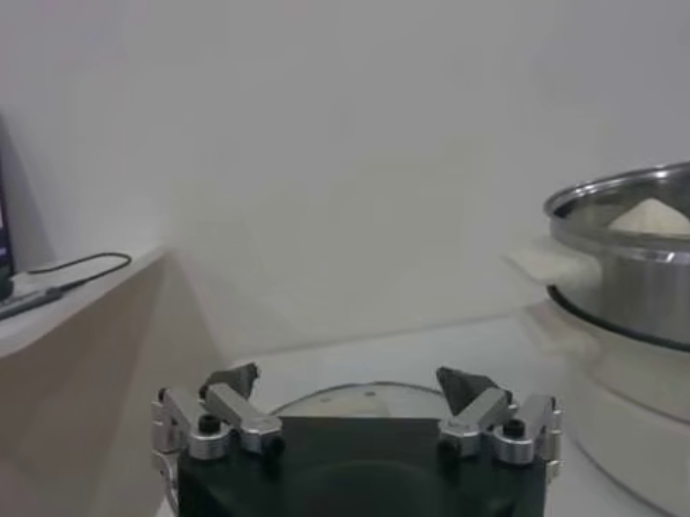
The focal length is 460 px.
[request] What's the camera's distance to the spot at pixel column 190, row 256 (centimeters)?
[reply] 71.9 cm
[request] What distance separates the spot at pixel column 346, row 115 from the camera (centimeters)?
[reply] 66.0 cm
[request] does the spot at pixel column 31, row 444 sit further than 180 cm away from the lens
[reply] No
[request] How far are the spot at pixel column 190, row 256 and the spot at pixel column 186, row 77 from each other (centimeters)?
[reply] 26.5 cm
